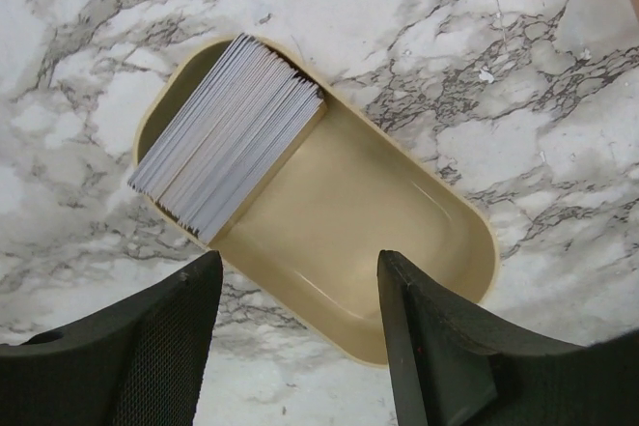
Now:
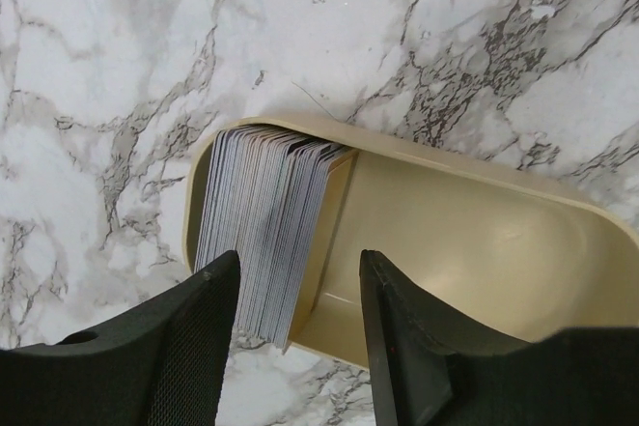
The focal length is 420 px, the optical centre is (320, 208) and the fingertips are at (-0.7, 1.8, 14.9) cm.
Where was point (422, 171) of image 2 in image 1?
[374, 147]
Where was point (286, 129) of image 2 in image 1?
[290, 62]
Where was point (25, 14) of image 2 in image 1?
out of view
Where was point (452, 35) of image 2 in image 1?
[425, 62]
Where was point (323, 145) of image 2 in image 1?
[317, 87]
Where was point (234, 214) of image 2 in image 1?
[220, 108]
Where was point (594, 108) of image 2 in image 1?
[491, 157]
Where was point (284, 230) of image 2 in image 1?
[253, 146]
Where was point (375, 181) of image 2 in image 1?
[325, 144]
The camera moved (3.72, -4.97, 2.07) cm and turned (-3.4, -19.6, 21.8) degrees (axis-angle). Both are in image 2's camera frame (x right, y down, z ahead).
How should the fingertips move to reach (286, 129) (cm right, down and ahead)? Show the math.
Same point in image 1: (290, 62)
Lens distortion: small
With the camera's turn undone = (290, 62) rotated by (3.4, 19.6, -21.8) degrees = (374, 27)
Parallax in y = 27 - 129 = -102 px
Pixels from centre = 27 - 208 = -181 px
Depth = (focal length · move down - pixels from centre · move ahead) / parallax = (420 · (-4.97) - (-181) · 2.07) / (-102) = (-2087.4 - (-374.67)) / (-102) = -1712.73 / (-102) = 16.8 cm
Right of the camera = (x - centre x) · depth / focal length = (286 - 320) · 16.8 / 420 = -1.4 cm
Down from the camera = (y - centre y) · depth / focal length = (129 - 208) · 16.8 / 420 = -3.2 cm
From the fingertips = (right, down, depth) - fingertips = (-1.4, -3.2, 16.8) - (-0.7, 1.8, 14.9) = (-0.7, -5.0, 1.9) cm
Between the fingers? no
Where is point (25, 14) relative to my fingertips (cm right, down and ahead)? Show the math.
Same point in image 1: out of view, so can't triangulate
Depth ≈ 23.1 cm
Right of the camera ≈ -16.5 cm
Down from the camera ≈ -10.8 cm
From the fingertips = (right, down, depth) - fingertips = (-16.5, -10.8, 23.1) - (-0.7, 1.8, 14.9) = (-15.8, -12.6, 8.2) cm
Between the fingers? no
